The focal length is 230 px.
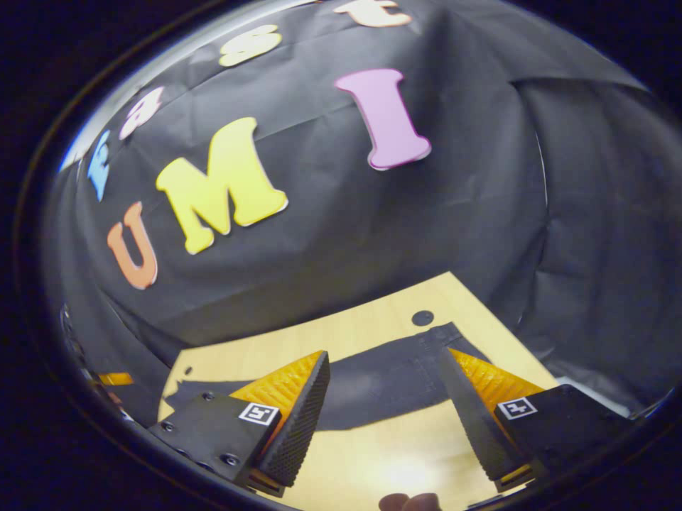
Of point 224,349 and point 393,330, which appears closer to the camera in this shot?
point 393,330

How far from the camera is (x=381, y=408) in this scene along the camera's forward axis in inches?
12.29

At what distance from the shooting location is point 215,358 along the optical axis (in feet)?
2.183

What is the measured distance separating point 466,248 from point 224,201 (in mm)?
722

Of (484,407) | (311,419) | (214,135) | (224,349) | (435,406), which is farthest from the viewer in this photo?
(224,349)

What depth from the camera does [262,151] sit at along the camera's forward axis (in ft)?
1.636

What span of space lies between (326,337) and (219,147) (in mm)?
663

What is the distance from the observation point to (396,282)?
0.668m

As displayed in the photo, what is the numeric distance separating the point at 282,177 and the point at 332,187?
0.130m

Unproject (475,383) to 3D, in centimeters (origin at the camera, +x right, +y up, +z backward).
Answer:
(6.3, -7.3, -8.0)

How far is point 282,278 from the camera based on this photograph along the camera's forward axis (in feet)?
2.071

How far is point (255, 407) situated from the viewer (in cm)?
6.8

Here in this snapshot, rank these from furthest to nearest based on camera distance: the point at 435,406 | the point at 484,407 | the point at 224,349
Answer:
the point at 224,349
the point at 435,406
the point at 484,407

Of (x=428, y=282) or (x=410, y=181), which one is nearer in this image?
(x=410, y=181)

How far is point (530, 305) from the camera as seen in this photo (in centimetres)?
71.8

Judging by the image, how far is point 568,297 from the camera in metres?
0.535

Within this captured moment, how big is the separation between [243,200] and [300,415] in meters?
0.577

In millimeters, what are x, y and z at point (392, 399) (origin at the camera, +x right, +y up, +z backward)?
(79, -292, -323)

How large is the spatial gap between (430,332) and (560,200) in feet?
2.135

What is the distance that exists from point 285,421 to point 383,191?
55.9 centimetres

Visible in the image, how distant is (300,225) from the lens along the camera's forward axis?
567 mm

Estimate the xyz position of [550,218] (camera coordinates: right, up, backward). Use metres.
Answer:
(0.703, 0.157, -0.522)
